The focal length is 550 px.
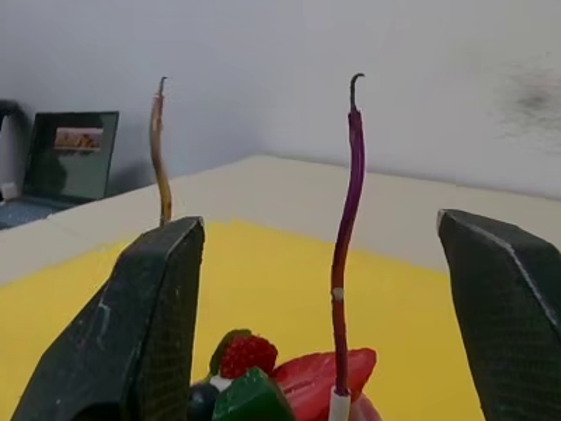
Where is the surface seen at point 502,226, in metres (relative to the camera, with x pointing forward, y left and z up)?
(0.086, -0.035, -0.002)

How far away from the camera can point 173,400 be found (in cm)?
7.5

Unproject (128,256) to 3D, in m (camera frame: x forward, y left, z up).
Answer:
(0.076, 0.021, -0.006)

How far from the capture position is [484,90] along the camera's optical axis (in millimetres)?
691

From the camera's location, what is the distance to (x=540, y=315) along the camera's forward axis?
6.7 centimetres

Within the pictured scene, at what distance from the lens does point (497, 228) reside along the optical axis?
0.09m

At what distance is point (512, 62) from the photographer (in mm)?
658

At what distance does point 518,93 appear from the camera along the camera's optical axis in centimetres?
66.1

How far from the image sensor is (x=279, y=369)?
0.593 feet

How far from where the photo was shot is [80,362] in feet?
0.20

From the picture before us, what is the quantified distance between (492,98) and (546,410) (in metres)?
0.68

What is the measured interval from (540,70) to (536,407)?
65.7 cm

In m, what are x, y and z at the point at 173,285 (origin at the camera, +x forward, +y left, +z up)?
(0.076, 0.015, -0.010)

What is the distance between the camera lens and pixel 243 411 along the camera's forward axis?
15.4 centimetres
